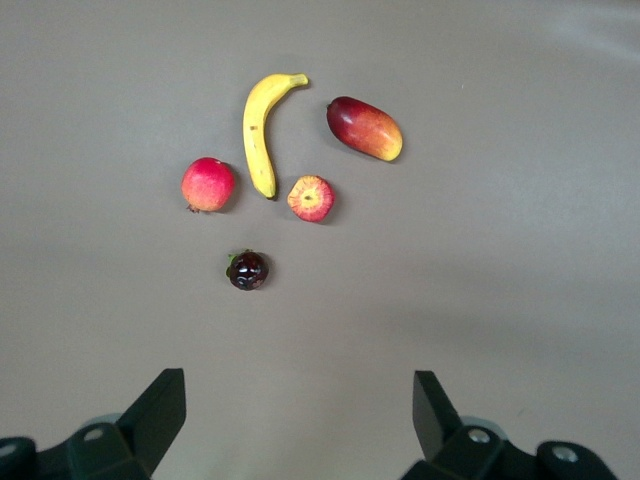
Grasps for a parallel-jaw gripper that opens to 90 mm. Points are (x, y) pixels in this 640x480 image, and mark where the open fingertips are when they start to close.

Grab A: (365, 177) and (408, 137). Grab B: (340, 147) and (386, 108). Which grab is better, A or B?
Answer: B

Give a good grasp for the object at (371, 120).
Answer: [[352, 155], [375, 102]]

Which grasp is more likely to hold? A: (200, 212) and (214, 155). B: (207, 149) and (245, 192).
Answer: A

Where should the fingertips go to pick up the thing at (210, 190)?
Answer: [[208, 214], [211, 153]]

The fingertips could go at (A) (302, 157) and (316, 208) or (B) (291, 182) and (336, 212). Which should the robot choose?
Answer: B

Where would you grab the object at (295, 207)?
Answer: [[311, 169], [315, 227]]

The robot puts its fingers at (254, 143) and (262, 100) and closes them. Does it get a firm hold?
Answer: No

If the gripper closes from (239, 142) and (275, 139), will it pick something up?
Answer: Yes

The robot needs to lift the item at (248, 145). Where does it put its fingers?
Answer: [[240, 124], [273, 134]]

